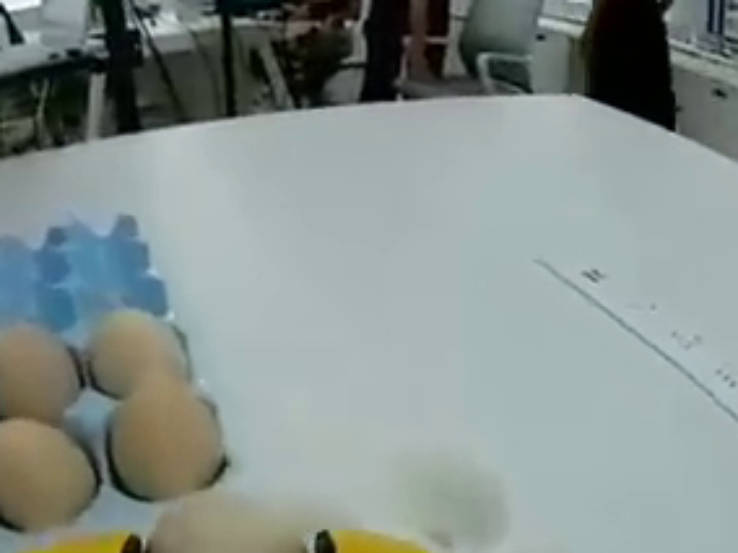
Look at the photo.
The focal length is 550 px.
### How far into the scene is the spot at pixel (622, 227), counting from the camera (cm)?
Roughly 45.5 cm from the viewpoint.

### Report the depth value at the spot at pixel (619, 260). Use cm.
I'd say 39.9 cm.

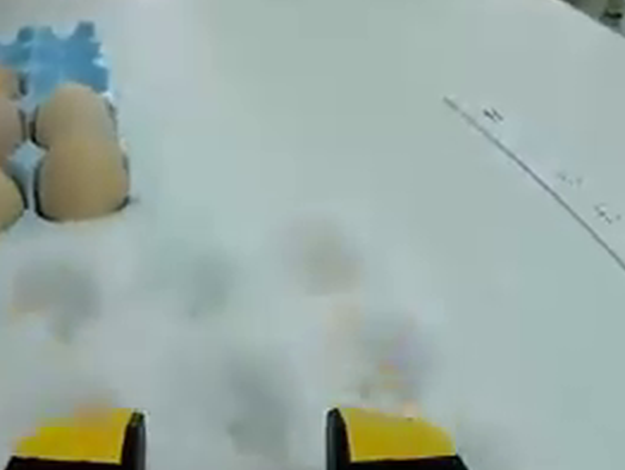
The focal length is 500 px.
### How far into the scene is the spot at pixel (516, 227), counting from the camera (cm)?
Roughly 28.1 cm from the viewpoint.

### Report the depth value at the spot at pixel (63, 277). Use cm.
I'd say 17.0 cm.

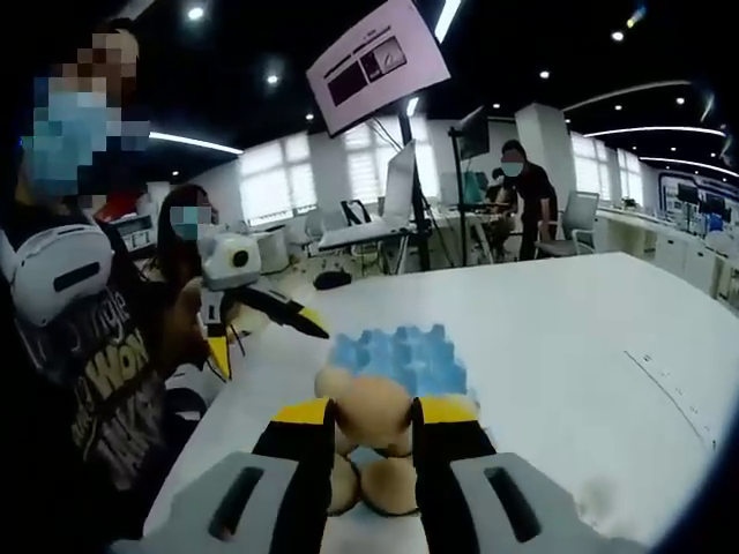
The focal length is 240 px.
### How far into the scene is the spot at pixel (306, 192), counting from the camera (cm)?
Roughly 403.7 cm from the viewpoint.

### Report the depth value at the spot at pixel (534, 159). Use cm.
I'd say 304.7 cm.

